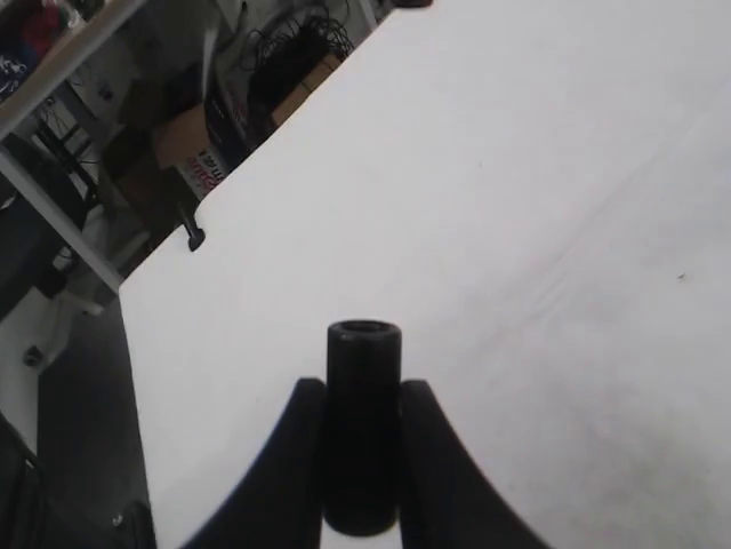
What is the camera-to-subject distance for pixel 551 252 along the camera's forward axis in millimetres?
382

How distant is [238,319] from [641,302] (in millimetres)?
322

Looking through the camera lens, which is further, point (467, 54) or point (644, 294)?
point (467, 54)

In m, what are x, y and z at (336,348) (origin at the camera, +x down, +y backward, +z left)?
(0.019, -0.107, 0.009)

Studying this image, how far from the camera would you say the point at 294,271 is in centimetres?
49.7

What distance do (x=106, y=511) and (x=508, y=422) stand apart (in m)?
0.313

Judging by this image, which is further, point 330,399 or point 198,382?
point 198,382

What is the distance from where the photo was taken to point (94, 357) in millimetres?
556

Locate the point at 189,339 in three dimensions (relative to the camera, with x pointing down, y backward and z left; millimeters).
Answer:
(83, -507, 173)

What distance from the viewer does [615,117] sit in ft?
1.408

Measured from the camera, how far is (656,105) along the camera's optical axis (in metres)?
0.418

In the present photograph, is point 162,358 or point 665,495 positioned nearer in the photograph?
point 665,495

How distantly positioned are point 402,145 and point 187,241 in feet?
0.838

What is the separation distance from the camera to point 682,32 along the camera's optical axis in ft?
1.479

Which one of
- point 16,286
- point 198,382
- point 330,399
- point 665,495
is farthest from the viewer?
point 16,286

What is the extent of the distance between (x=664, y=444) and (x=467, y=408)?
0.107 metres

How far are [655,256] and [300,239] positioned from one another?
29.7 cm

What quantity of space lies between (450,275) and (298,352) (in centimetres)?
13.3

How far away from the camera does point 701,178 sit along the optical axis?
1.194 feet

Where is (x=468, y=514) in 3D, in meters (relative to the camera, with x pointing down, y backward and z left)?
(0.037, -0.078, -0.012)

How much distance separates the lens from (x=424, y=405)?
10.6cm

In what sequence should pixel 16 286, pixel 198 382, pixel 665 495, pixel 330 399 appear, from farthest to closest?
pixel 16 286
pixel 198 382
pixel 665 495
pixel 330 399

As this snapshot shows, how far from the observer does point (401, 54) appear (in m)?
0.631
